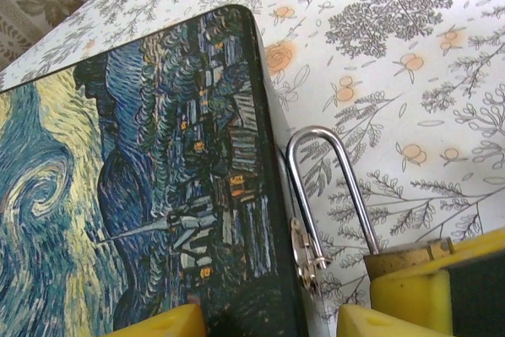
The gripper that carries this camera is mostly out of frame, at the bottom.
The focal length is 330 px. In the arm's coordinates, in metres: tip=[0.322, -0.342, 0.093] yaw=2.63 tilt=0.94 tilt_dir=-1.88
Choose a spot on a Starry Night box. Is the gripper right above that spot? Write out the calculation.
Starry Night box: pixel (102, 169)
Where the gripper would land: (271, 323)
Gap right in the picture ≈ -0.069 m
Gap up in the picture ≈ 0.061 m
Picture right, in the arm's axes = (cos(yaw), sin(yaw)) = (cos(2.63), sin(2.63)) = (-0.872, 0.490)
Picture up, in the arm's axes = (-sin(yaw), cos(yaw)) = (-0.490, -0.872)
Move = gap right × picture right + gap up × picture up = -0.069 × (-0.872, 0.490) + 0.061 × (-0.490, -0.872) = (0.030, -0.087) m
Goal = tip + move = (0.322, -0.342) + (0.030, -0.087) = (0.352, -0.429) m
Length of the move = √(0.030² + (-0.087)²) = 0.092 m
Lined up (within 0.02 m)? 0.092 ≥ 0.02, so no
